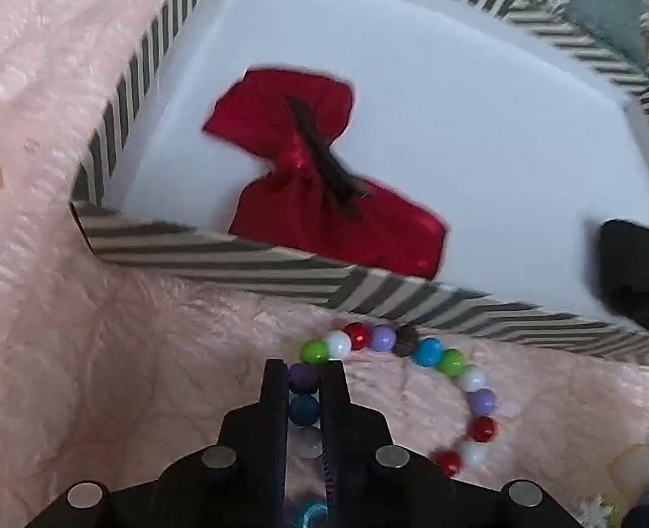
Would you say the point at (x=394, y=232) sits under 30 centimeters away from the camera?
yes
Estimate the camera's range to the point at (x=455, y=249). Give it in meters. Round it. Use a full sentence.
In camera coordinates, the point at (x=455, y=249) has a depth of 0.17 meters.
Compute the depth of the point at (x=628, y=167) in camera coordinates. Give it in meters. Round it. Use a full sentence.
The range from the camera to the point at (x=628, y=167) is 0.24 meters.
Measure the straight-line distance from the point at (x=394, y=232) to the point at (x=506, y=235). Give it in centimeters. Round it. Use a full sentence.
The point at (x=394, y=232) and the point at (x=506, y=235) sit about 6 centimeters from each other.
